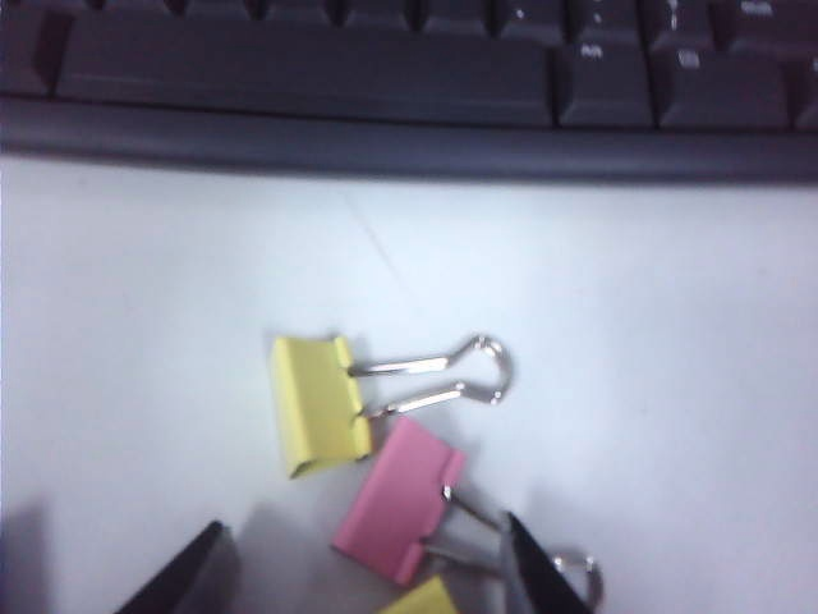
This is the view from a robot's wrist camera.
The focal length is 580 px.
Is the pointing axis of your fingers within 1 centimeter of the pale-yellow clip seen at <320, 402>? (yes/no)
no
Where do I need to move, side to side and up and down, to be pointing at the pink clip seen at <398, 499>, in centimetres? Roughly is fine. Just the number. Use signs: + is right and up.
1, 1
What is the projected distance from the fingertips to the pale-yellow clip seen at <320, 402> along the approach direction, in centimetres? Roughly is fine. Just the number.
1
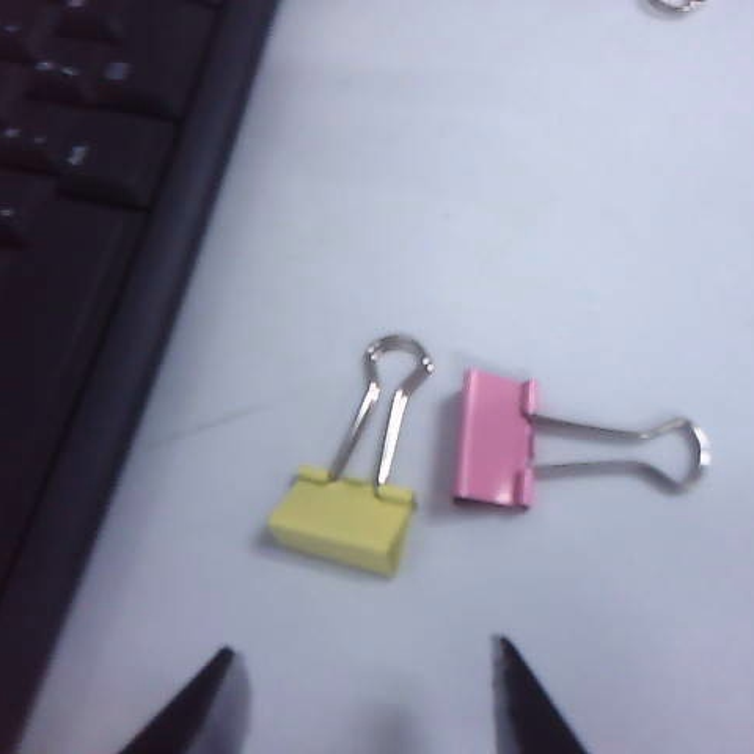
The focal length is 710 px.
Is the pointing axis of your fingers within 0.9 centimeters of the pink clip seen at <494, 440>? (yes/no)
no
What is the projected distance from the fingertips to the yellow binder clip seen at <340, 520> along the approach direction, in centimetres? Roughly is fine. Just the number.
4
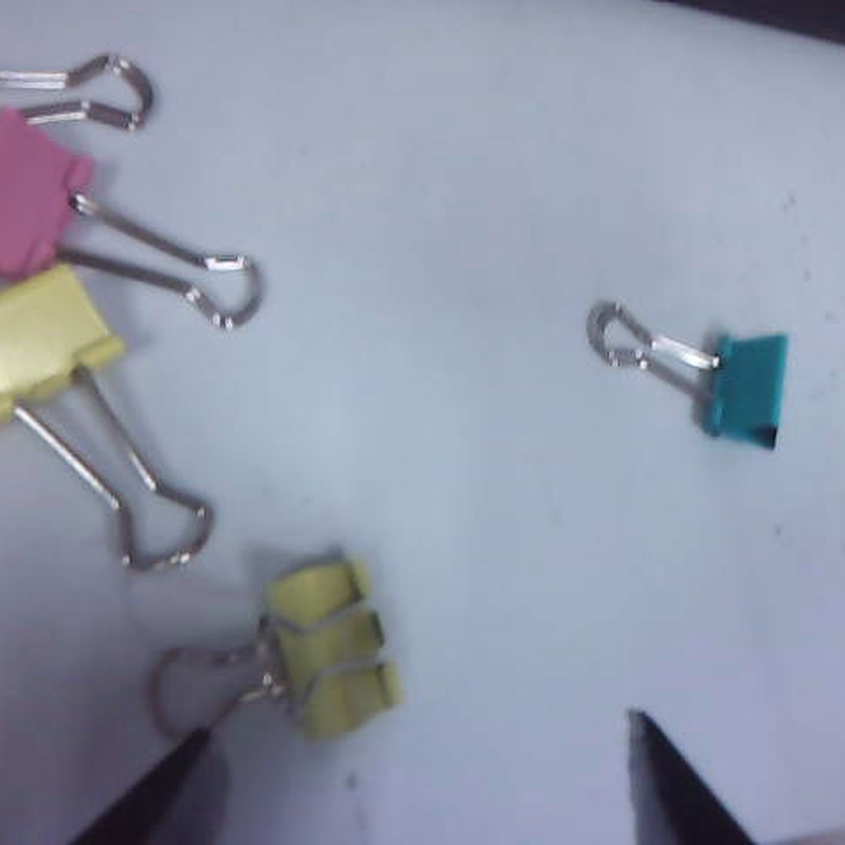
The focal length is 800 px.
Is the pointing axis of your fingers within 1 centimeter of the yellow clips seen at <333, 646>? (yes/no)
no
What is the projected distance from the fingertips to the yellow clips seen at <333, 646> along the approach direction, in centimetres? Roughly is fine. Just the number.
3
